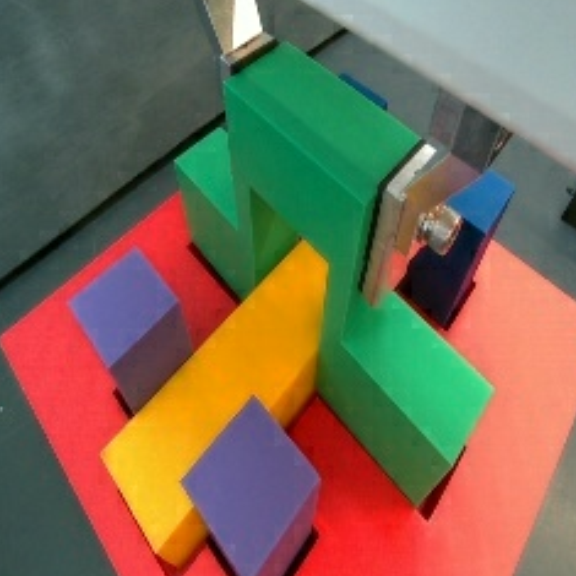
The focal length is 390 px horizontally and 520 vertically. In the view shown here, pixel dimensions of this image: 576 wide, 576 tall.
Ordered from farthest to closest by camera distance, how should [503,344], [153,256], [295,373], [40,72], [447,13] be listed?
[40,72]
[153,256]
[503,344]
[295,373]
[447,13]

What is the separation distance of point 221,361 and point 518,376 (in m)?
0.145

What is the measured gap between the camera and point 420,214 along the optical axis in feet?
0.361

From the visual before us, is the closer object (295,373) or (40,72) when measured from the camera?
(295,373)

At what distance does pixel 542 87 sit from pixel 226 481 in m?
0.100

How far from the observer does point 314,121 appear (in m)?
0.127

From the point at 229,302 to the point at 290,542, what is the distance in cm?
10.9

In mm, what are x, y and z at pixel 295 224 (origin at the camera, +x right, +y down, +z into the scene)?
(3, -18, 142)

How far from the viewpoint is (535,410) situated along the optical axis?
18.1 centimetres

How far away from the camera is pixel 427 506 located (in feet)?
0.588

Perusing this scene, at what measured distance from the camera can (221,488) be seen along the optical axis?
0.357ft

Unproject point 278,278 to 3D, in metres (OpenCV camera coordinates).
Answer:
(-0.005, -0.003, 0.181)

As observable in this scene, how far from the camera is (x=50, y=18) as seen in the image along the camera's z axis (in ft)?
0.941

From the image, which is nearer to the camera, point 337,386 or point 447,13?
point 447,13

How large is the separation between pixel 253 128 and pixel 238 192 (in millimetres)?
34

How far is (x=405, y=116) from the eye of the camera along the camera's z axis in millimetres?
379

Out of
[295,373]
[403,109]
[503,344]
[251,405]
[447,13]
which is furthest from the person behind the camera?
[403,109]

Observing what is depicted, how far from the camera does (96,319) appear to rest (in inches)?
5.43

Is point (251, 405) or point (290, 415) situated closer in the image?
point (251, 405)

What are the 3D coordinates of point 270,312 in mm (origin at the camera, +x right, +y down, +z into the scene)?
(-8, 8, 172)

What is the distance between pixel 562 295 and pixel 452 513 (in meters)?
0.120

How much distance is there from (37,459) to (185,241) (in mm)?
129

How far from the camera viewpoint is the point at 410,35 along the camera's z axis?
6.8cm
